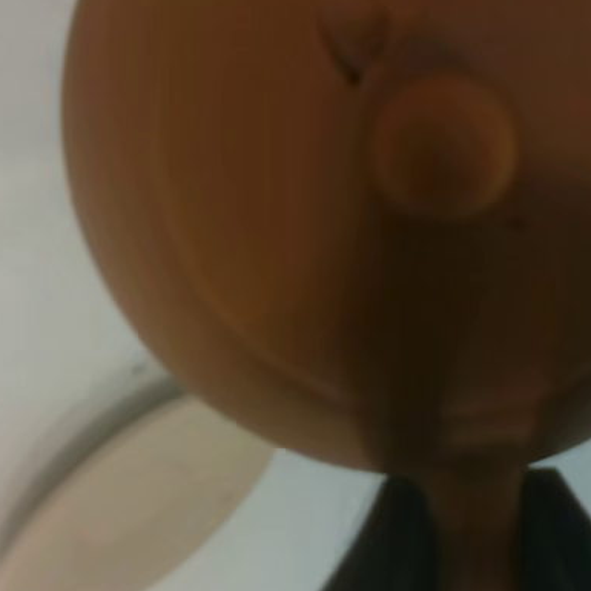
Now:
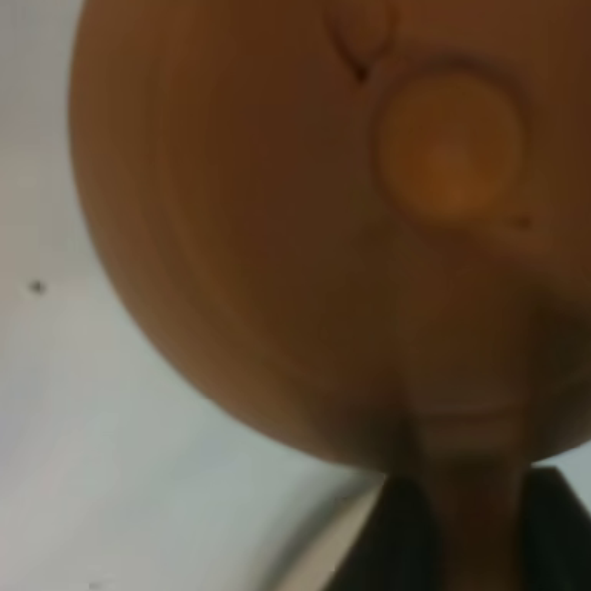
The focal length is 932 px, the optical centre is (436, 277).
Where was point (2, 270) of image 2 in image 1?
out of view
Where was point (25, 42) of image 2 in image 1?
out of view
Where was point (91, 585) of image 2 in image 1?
out of view
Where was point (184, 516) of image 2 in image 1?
out of view
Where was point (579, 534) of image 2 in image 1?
on the gripper
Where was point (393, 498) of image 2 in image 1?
on the gripper
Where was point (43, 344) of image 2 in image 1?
out of view
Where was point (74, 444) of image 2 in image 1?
out of view
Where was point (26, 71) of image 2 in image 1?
out of view
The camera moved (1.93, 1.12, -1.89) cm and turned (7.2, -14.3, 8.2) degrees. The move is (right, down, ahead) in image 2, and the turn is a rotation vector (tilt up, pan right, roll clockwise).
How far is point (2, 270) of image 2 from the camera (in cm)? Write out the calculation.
Same point in image 1: out of view, so can't triangulate
Depth ≈ 20.3 cm
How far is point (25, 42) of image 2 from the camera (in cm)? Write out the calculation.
Same point in image 1: out of view, so can't triangulate
Depth ≈ 18.7 cm
